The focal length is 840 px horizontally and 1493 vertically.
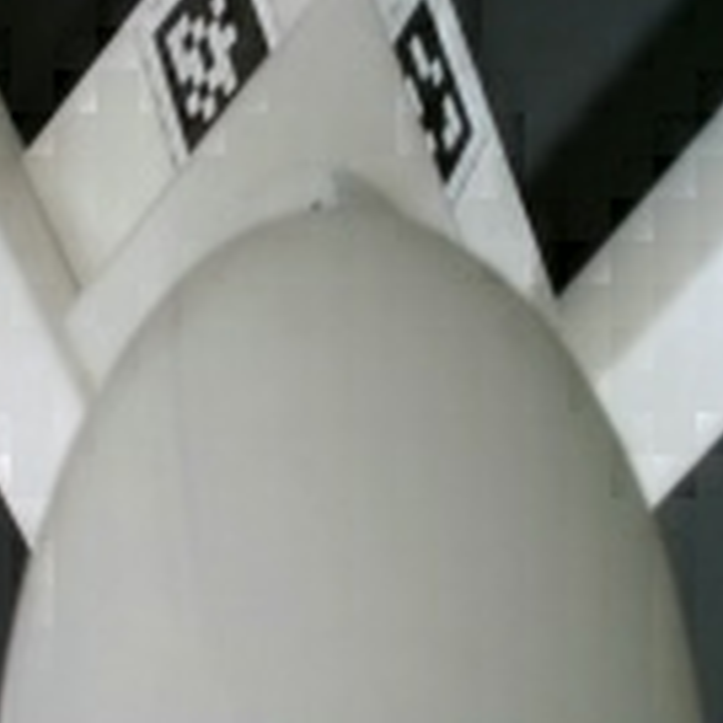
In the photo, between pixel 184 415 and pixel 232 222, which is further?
pixel 232 222

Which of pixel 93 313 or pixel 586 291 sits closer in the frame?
pixel 93 313

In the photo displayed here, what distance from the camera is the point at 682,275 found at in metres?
0.174

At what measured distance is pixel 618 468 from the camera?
6.6 cm

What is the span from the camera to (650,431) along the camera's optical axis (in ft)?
0.577

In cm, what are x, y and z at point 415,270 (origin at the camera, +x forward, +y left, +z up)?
(6.3, -0.4, 0.4)

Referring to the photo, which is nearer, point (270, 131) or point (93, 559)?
point (93, 559)

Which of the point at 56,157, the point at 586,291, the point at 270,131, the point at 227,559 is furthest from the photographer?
the point at 586,291

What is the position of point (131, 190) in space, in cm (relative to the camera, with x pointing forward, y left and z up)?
(17.1, 4.8, 2.0)

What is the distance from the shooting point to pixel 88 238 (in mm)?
175

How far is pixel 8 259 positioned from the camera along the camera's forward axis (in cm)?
15.9

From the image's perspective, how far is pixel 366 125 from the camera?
0.125 m

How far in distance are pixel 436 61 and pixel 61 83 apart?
8.1 centimetres

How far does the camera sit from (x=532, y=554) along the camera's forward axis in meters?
0.056

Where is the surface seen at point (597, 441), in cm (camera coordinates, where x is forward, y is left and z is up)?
(6.5, -1.7, -0.3)

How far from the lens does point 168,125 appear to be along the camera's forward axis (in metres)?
0.166

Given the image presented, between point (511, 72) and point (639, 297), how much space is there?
0.127 feet

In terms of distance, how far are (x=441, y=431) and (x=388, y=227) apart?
13 millimetres

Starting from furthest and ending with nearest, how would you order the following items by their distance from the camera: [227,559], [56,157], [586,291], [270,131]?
[586,291] > [56,157] > [270,131] > [227,559]

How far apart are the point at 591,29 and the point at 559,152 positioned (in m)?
0.016

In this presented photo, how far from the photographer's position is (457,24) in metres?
0.177
